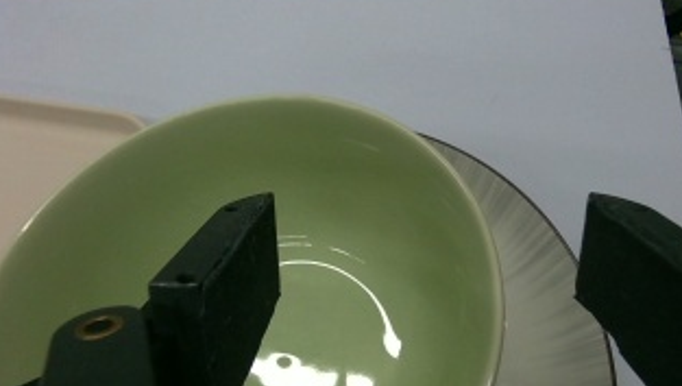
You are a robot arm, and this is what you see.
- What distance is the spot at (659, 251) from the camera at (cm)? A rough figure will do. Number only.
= 7
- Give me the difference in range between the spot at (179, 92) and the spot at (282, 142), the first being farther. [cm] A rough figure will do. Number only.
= 10
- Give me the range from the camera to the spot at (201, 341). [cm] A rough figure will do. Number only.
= 7
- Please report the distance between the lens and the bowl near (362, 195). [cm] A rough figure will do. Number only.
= 15
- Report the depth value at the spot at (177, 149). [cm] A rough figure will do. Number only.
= 15
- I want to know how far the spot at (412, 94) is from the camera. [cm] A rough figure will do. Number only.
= 23
